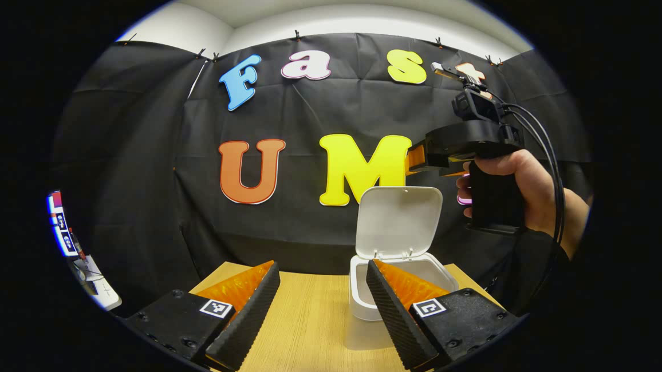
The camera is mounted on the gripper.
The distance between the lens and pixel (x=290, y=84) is 62.6 cm.
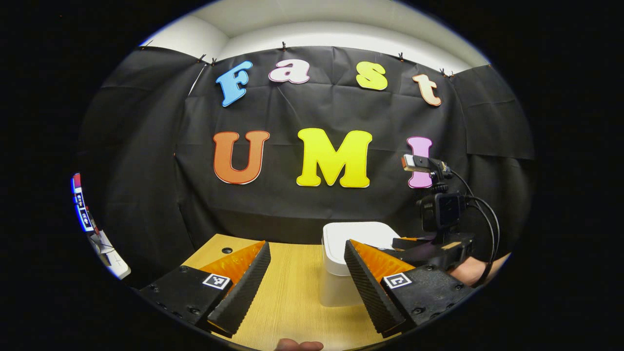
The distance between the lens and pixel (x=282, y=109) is 65.1 cm.
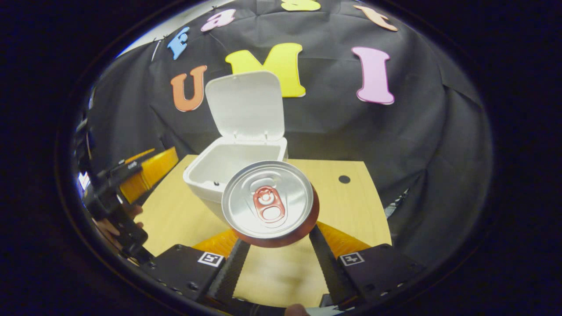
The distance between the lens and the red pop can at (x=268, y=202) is 9.0 cm.
